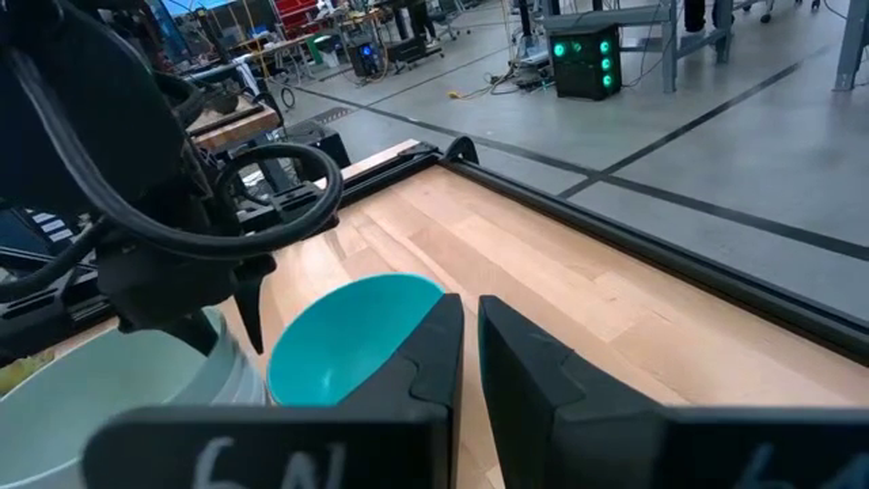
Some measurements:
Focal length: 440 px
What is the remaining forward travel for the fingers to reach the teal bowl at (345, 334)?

Approx. 23.4 cm.

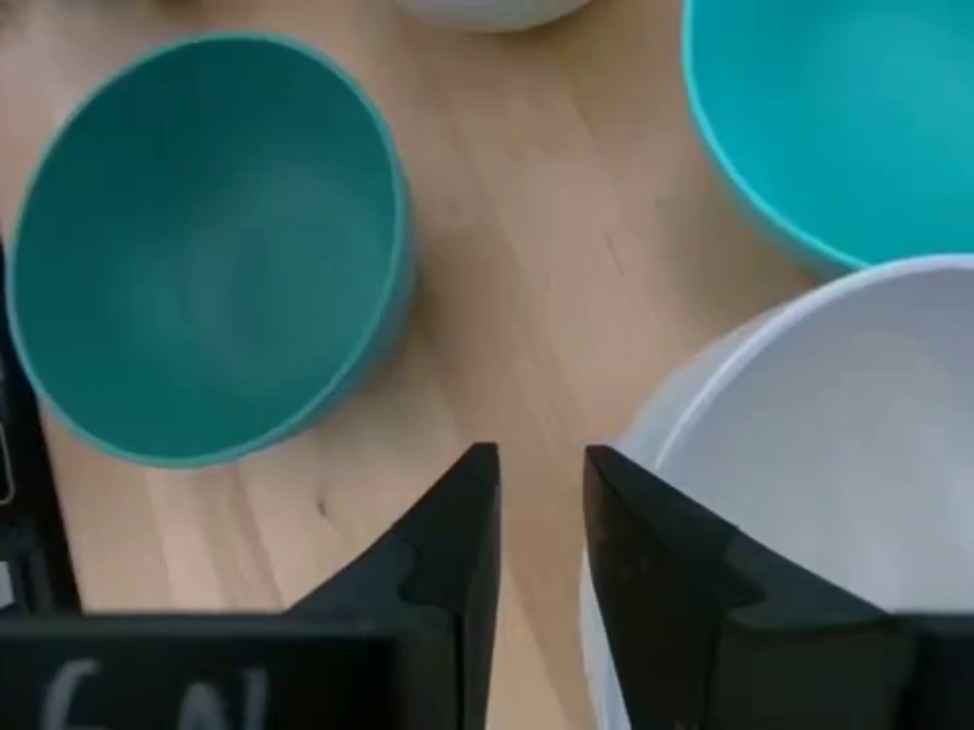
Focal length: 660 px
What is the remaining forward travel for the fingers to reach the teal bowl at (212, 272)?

Approx. 16.6 cm.

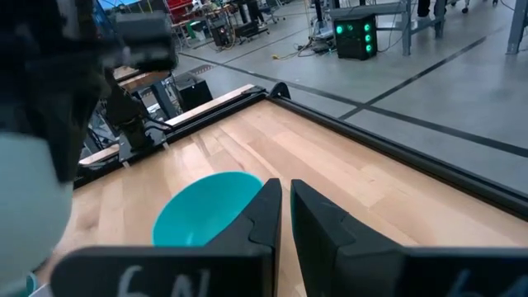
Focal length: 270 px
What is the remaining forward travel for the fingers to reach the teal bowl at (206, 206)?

Approx. 23.8 cm.

